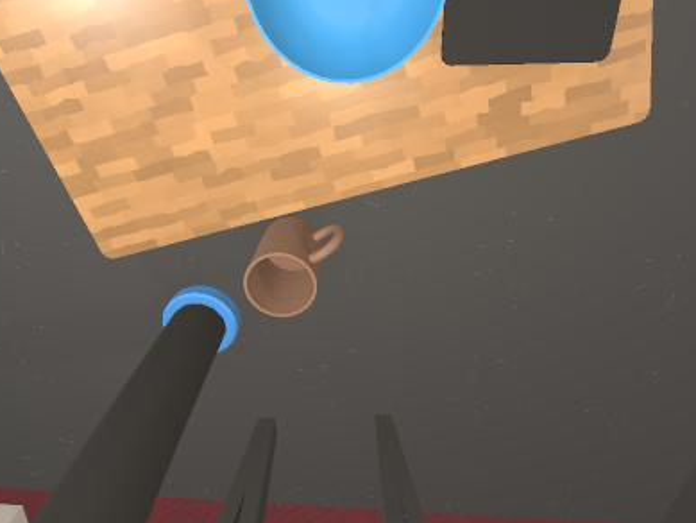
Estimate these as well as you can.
Query: Which is farther out, the mug at x=283, y=274 or the surface at x=224, y=51?
(A) the mug at x=283, y=274
(B) the surface at x=224, y=51
Result: A
Query: Checking: how far is the phone at x=530, y=15 from my camera right now?
(A) 10.0 inches
(B) 14.0 inches
Result: B
Query: Report the depth value at the surface at x=88, y=251.
(A) 18.3 inches
(B) 5.8 inches
(C) 10.4 inches
Result: A
Query: The surface at x=673, y=188 vs the surface at x=129, y=52, which is nearer the lens?
(A) the surface at x=673, y=188
(B) the surface at x=129, y=52
Result: B
Query: At what distance from the camera does the surface at x=299, y=165 appear?
(A) 4.1 inches
(B) 10.5 inches
(C) 6.6 inches
(D) 16.7 inches
Result: D
Query: Say whether the surface at x=548, y=377 is located less than 9.1 inches from the camera that shot this.
(A) Yes
(B) No
Result: B
Query: Work out how far the surface at x=534, y=119 is from the camera's viewpoint.
(A) 15.9 inches
(B) 10.2 inches
Result: A
